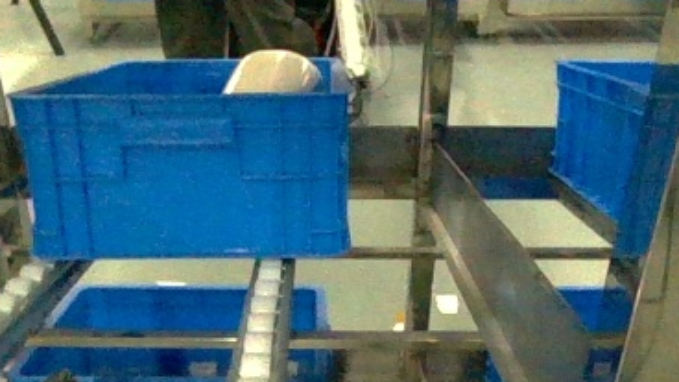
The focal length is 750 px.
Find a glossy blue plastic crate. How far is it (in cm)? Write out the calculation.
Position in the image: (154, 165)
Endpoints: (27, 161), (348, 156)
Apparent span = √((348 - 27)² + (161 - 156)²) = 321 px
True span ≈ 30.2 cm
Distance from the camera = focal length · true span / apparent span = 750 · 30.2 / 321 = 70.6 cm
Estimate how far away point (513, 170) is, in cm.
112.8
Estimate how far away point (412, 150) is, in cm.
112.3
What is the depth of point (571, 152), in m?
1.034
